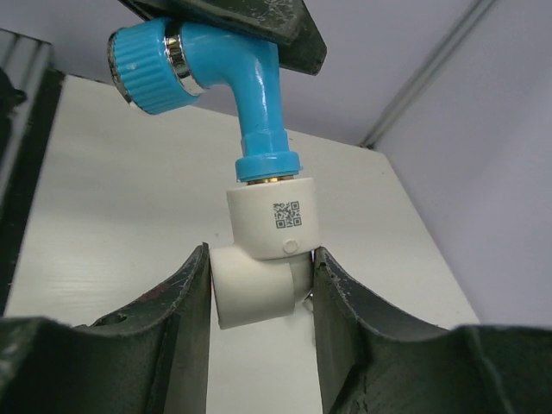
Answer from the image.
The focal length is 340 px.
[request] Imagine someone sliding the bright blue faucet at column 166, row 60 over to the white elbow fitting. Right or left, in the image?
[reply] Right.
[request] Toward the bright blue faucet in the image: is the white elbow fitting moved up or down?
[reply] Up.
